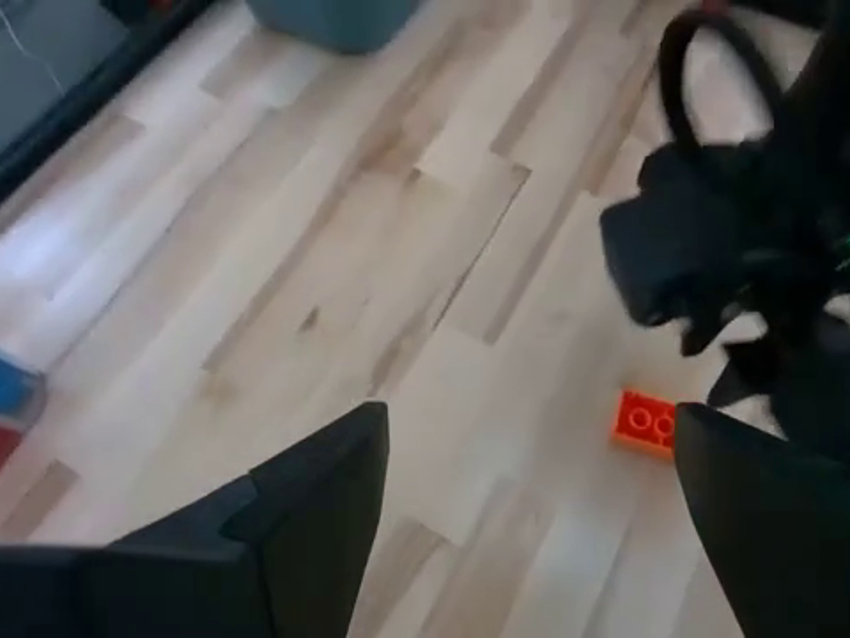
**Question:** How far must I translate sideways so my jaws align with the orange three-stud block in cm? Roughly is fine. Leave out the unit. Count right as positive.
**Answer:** +10

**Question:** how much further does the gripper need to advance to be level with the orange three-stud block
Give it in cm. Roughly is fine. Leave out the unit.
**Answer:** 24

